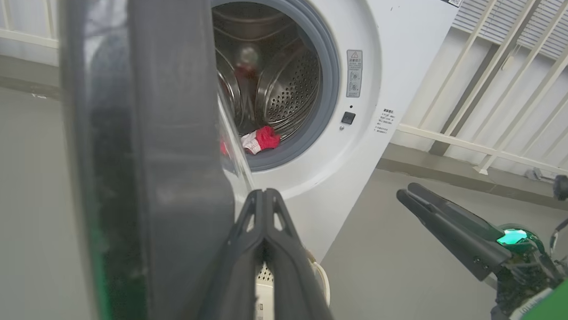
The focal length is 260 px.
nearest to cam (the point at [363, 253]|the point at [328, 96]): The point at [328, 96].
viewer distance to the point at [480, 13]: 1.297 m.
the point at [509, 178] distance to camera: 1.724 m.
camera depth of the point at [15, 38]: 1.023 m.
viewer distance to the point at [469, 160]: 1.788 m.
